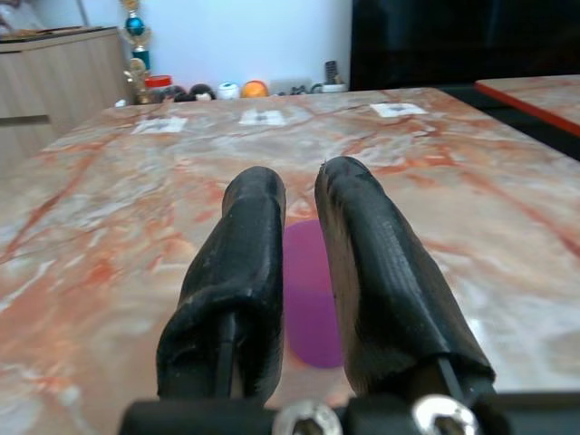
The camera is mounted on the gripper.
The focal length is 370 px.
measured depth of the spot at pixel <484, 337>	26.4 cm
deeper of the spot at pixel <51, 151> and the spot at pixel <391, 420>	The spot at pixel <51, 151>
the spot at pixel <484, 337> to the spot at pixel <51, 151> dist	75.3 cm
the spot at pixel <151, 102> or the spot at pixel <554, 395> nearer camera	The spot at pixel <554, 395>
